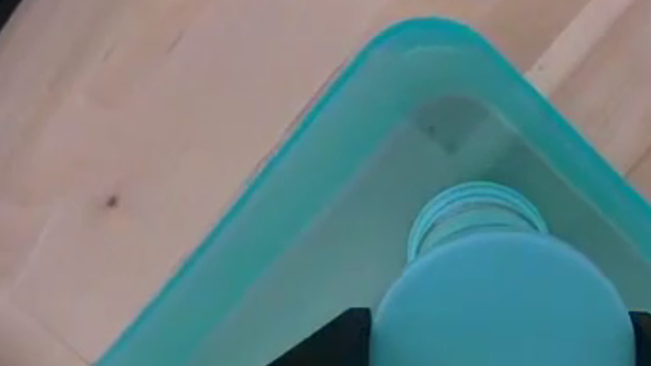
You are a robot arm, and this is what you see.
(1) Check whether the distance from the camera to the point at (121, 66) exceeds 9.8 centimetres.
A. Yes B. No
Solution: A. Yes
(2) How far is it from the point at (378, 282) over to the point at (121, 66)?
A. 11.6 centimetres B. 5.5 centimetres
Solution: A. 11.6 centimetres
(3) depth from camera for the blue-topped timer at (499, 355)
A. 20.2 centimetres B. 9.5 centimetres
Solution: B. 9.5 centimetres
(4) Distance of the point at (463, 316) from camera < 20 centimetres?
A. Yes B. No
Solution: A. Yes
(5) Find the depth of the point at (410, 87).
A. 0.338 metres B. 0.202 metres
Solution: B. 0.202 metres
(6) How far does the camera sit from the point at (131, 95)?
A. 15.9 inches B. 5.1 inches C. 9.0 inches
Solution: C. 9.0 inches
